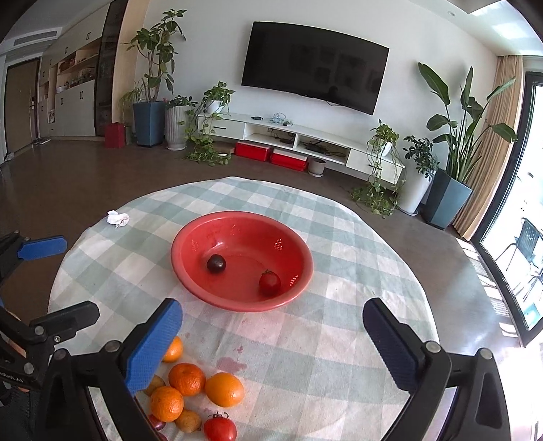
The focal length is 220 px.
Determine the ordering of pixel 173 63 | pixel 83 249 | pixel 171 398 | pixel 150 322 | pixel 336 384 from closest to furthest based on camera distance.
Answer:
pixel 150 322 < pixel 171 398 < pixel 336 384 < pixel 83 249 < pixel 173 63

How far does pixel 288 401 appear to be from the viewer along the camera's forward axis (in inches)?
7.24

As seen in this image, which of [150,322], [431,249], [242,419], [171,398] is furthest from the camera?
[431,249]

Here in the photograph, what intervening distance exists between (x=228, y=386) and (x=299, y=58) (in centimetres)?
236.0

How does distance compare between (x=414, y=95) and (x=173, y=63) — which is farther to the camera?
(x=173, y=63)

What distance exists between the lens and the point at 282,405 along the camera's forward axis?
18.0 centimetres

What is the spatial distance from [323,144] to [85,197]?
2207mm

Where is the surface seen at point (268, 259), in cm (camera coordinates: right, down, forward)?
(-0.5, 6.4, 36.6)

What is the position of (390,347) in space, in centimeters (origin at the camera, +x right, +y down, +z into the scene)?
(4.9, 5.1, 7.1)

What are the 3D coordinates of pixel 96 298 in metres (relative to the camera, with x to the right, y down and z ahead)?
(-0.255, 0.106, 0.232)

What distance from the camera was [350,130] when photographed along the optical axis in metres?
2.038

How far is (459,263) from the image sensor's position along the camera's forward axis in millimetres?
1386

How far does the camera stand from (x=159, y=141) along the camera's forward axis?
231.2 cm

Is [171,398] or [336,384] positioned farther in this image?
[336,384]

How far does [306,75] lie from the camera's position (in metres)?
1.805

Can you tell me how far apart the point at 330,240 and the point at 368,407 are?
0.336m

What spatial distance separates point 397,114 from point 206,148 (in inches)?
75.96

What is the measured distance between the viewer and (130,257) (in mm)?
311

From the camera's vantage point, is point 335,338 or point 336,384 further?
point 335,338

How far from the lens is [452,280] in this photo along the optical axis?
1.192 m

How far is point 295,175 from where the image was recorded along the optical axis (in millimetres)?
2082

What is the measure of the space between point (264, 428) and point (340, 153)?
2.239 metres

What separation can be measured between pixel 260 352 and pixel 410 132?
7.780ft
